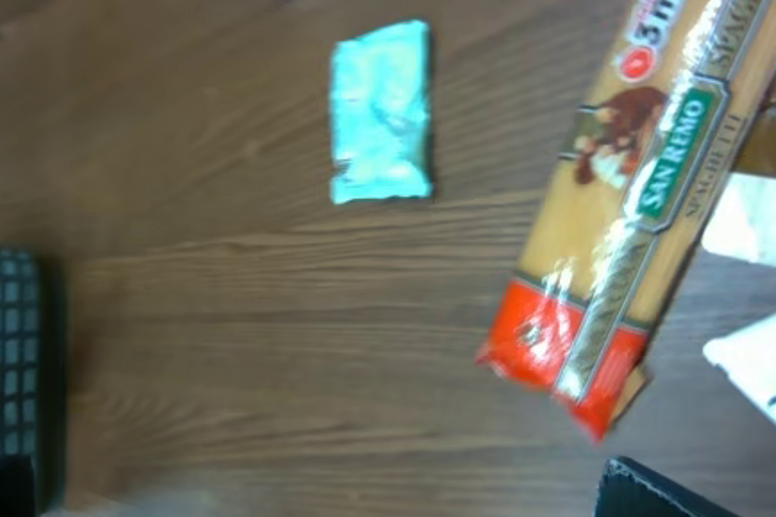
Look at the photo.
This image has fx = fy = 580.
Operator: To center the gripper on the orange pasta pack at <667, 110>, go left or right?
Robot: For the orange pasta pack at <667, 110>, it's right.
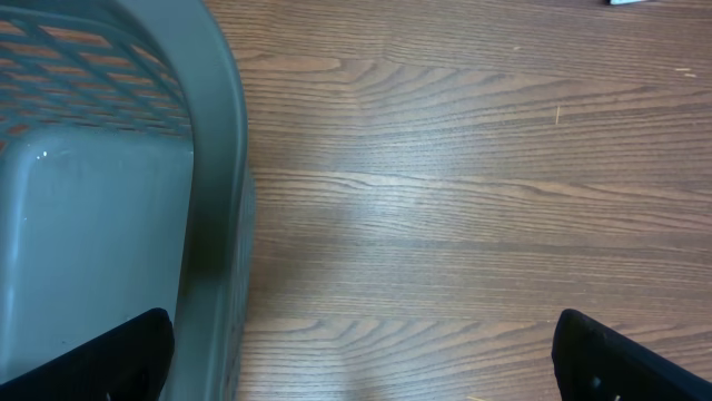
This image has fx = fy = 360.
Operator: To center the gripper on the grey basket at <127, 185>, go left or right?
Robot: For the grey basket at <127, 185>, it's left.
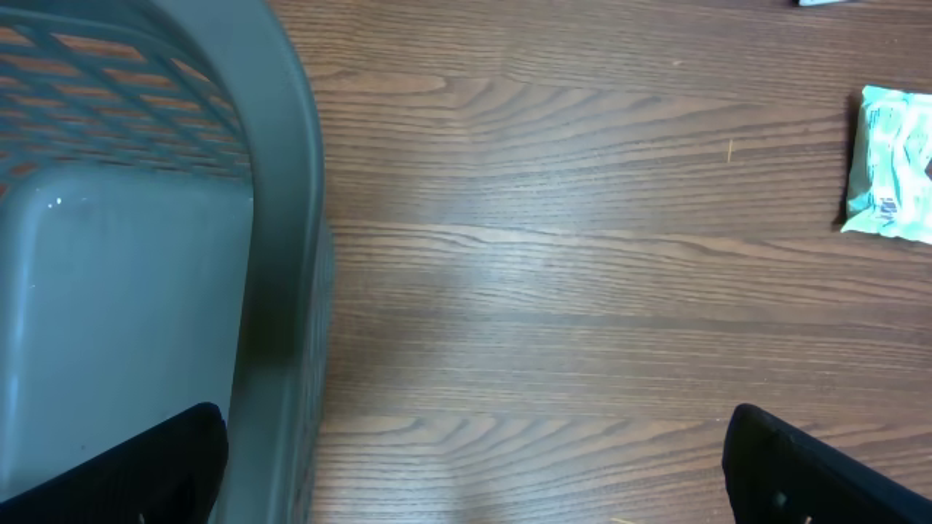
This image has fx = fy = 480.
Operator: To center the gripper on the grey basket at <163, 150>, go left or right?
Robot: For the grey basket at <163, 150>, it's left.
